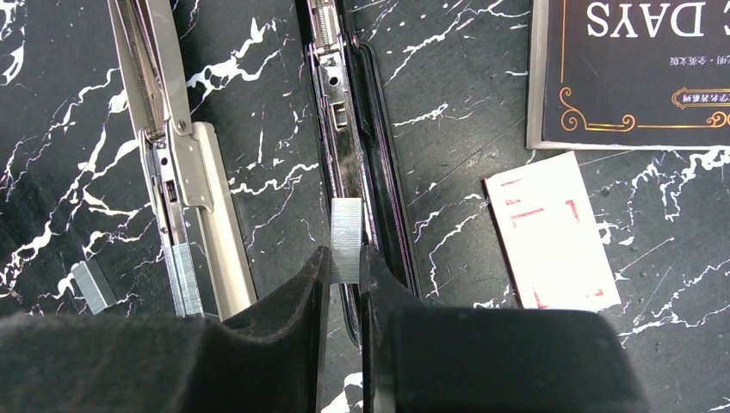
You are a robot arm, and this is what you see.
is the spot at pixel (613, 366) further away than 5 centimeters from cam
Nope
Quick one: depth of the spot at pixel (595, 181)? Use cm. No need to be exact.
17 centimeters
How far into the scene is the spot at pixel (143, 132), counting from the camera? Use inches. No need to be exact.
7 inches
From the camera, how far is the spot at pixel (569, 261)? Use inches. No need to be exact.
6 inches
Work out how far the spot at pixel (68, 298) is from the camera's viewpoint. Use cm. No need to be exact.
24 centimeters
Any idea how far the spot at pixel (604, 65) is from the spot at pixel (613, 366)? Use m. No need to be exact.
0.16 meters
